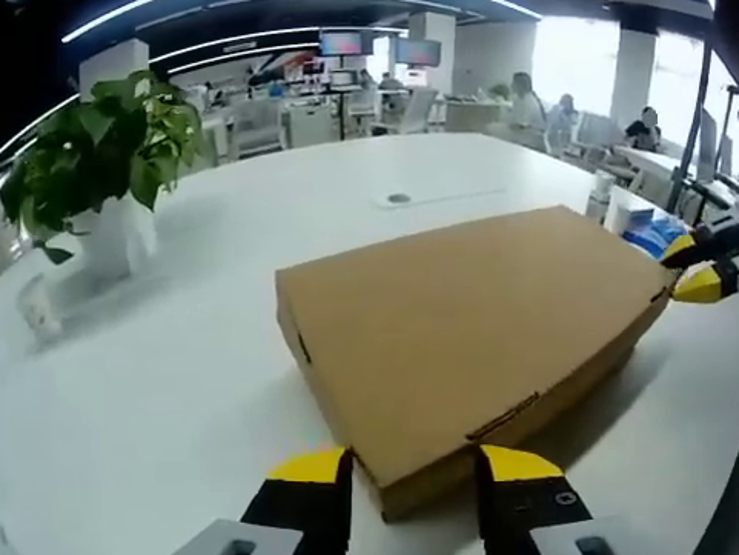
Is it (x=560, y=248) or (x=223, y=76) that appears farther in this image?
(x=223, y=76)

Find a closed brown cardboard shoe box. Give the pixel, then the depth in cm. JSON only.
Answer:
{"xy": [467, 332], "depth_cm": 15.1}

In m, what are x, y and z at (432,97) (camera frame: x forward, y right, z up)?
(2.428, 0.480, 1.546)

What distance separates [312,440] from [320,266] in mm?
119

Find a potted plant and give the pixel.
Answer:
(106, 156)

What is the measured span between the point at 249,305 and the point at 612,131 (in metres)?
4.652

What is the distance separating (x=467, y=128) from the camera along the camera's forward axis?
3.712 meters

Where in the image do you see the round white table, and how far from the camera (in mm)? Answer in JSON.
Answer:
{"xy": [145, 402], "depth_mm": 227}

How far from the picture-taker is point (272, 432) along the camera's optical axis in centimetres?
20.8

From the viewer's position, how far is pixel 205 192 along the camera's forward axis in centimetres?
69.0

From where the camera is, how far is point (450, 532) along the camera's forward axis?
0.142 meters

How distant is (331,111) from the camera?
279.9 cm

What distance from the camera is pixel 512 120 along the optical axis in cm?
276.6

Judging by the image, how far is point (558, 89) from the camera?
395.3 centimetres

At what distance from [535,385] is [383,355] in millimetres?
70

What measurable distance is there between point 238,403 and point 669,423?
1.200 feet

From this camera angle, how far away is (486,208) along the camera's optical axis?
51.6 cm

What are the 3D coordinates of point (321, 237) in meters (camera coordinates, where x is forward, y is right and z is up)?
(0.445, -0.067, 0.056)

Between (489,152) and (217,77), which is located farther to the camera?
(217,77)

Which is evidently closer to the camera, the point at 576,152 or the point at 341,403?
the point at 341,403
